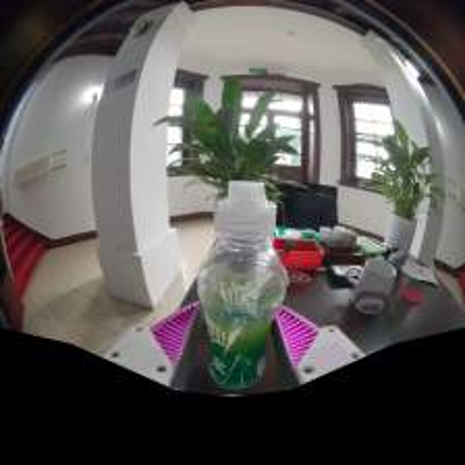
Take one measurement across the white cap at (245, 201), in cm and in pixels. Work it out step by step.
True size ~ 2.8 cm
Endpoints: (245, 181), (245, 239)
Apparent size = 239 - 181 = 58 px
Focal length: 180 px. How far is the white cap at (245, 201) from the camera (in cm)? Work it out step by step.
Depth = focal length * true size / apparent size = 180 * 2.8 / 58 = 8.7 cm
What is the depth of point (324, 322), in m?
0.263
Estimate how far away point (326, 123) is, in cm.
257.6
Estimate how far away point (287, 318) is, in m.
0.108
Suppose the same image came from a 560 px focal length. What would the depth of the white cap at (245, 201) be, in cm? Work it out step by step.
Depth = focal length * true size / apparent size = 560 * 2.8 / 58 = 27.0 cm
